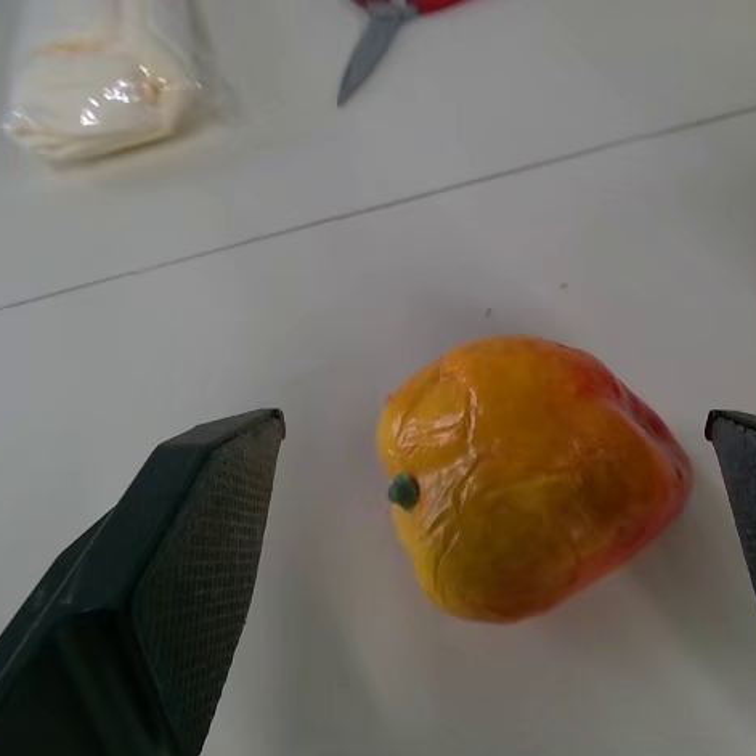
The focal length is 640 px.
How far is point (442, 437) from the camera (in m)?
0.121
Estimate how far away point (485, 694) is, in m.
0.123
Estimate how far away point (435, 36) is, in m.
0.297
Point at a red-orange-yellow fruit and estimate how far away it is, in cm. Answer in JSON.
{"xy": [528, 479], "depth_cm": 11.4}
